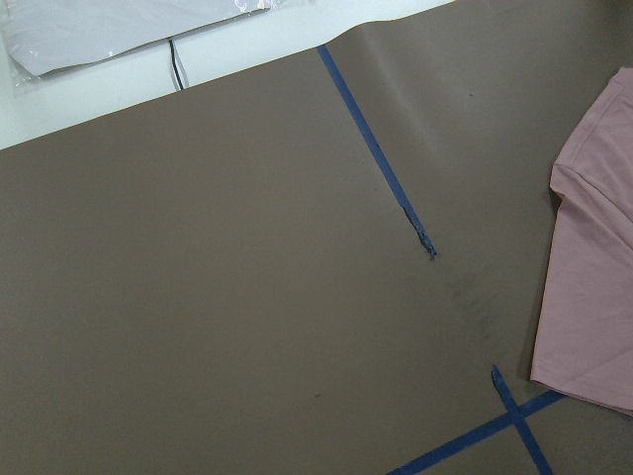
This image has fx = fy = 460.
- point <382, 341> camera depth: 39.3 cm
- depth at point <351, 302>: 40.3 cm
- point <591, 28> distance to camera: 51.4 cm
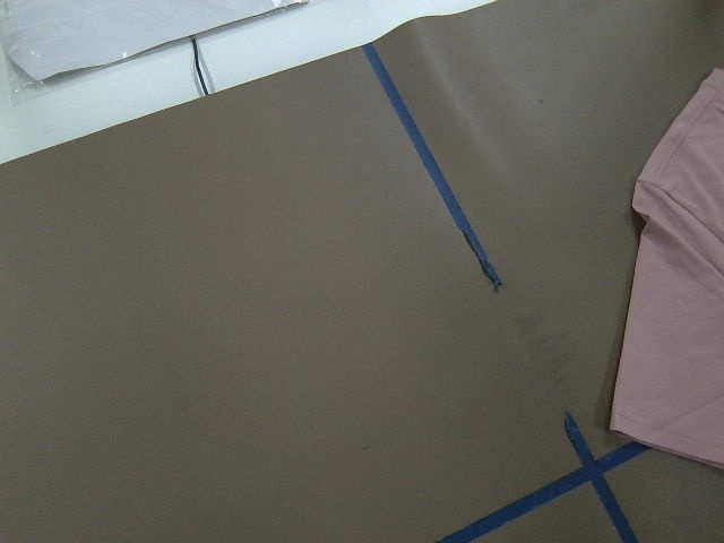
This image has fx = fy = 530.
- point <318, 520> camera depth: 35.8 cm
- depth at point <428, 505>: 36.4 cm
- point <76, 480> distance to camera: 35.9 cm
